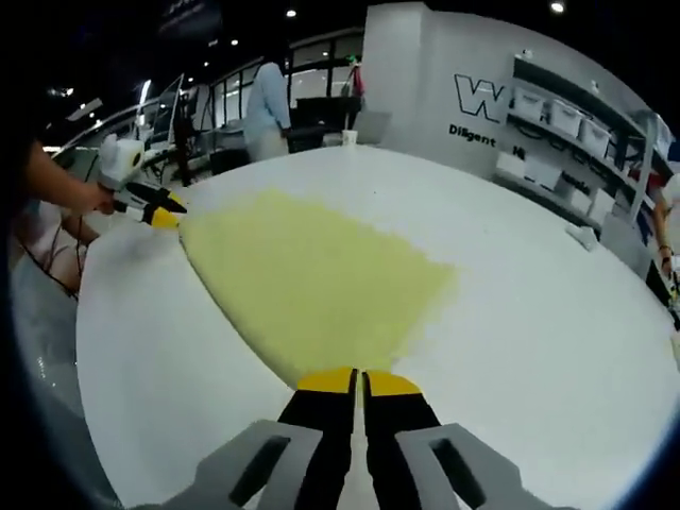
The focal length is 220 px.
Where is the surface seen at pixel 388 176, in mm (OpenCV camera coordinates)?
(97, -240, 571)

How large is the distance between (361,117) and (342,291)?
2.445 meters

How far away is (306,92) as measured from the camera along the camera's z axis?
3106 millimetres

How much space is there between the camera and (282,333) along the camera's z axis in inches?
7.01

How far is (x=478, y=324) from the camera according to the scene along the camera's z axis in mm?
203

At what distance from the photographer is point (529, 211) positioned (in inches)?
21.37

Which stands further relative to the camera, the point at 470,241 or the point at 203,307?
the point at 470,241

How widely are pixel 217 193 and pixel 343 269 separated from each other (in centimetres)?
39.7

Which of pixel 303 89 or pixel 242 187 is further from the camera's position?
pixel 303 89

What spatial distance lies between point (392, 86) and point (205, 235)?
252.1cm

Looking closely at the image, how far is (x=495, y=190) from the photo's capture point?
0.647 m

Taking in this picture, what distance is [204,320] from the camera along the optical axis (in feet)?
0.594

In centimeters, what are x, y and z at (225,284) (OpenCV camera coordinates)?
(-13.8, 2.0, 21.7)

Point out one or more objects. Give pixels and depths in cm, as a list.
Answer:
- garment [308,282]: 22.7 cm

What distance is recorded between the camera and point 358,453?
0.110 metres

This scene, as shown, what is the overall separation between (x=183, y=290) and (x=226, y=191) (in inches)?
12.83

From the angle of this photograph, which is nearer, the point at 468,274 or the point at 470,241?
the point at 468,274

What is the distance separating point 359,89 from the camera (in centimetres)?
195.6
